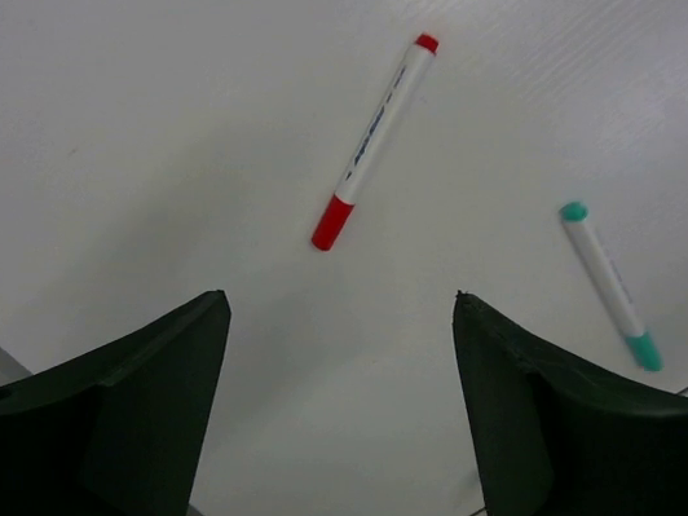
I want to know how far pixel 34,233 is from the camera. 28.5 cm.
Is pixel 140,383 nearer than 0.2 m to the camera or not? Yep.
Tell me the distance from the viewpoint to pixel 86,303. 30.0 cm.
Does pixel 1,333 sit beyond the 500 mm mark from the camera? Nope.
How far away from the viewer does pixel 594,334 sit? 30.1 cm.
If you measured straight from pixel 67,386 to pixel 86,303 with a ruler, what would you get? 24.4 cm.
